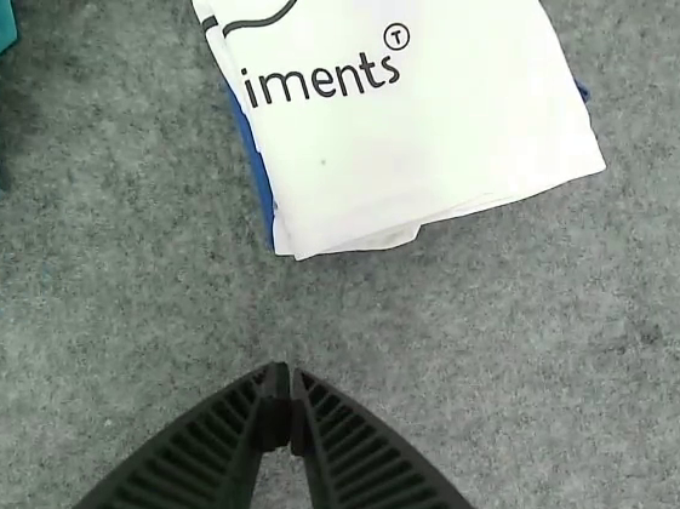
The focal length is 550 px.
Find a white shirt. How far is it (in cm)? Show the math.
Position in the image: (411, 109)
Endpoints: (242, 140), (558, 39)
Apparent span = √((558 − 242)² + (140 − 39)²) = 332 px
True span ≈ 14.7 cm
Distance from the camera = focal length × true span ÷ apparent span = 550 × 14.7 ÷ 332 = 24.4 cm
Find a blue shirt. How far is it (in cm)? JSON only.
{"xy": [250, 159], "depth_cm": 26.0}
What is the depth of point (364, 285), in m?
0.272
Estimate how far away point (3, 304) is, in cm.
24.2
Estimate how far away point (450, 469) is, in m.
0.280
